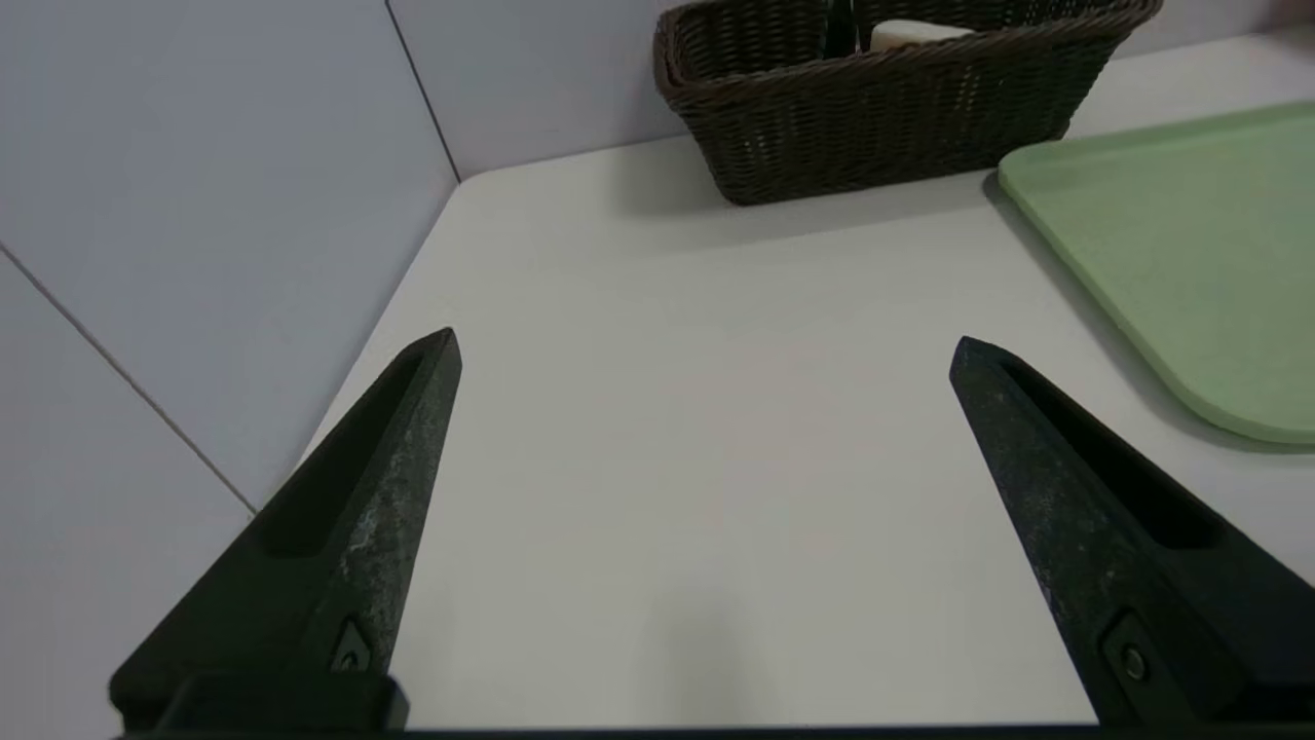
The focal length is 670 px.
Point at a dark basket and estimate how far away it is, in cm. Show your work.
Position in the image: (873, 113)
Opposite edges: (667, 103), (1080, 103)
Size in pixels = 1080 - 667 = 413 px
Real size ≈ 25.6 cm
Depth = focal length × real size / size in pixels = 670 × 25.6 / 413 = 41.5 cm
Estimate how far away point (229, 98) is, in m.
0.353
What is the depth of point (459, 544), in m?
0.302
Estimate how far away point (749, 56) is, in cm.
53.6
